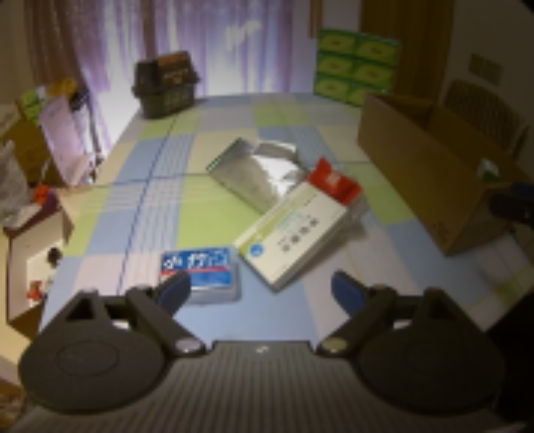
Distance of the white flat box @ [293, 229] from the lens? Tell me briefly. It's 27.5 cm away.
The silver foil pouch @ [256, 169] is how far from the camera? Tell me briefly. That's 35.2 cm.
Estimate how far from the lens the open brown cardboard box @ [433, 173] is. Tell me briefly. It's roughly 29.5 cm from the lens.
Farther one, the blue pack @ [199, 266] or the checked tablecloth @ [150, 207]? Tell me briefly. It's the checked tablecloth.
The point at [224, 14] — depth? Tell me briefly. Depth: 115.3 cm.
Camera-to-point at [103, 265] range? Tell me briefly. Around 27.7 cm.
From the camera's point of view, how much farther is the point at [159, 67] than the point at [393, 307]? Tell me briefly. 44.4 cm behind.
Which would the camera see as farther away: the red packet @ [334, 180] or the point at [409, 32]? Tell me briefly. The point at [409, 32] lies farther out.
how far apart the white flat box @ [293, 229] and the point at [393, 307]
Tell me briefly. Looks like 19.4 cm.
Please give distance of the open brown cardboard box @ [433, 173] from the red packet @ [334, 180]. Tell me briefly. They're about 16.2 cm apart.
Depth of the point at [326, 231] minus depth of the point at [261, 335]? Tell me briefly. My estimate is 4.1 cm.
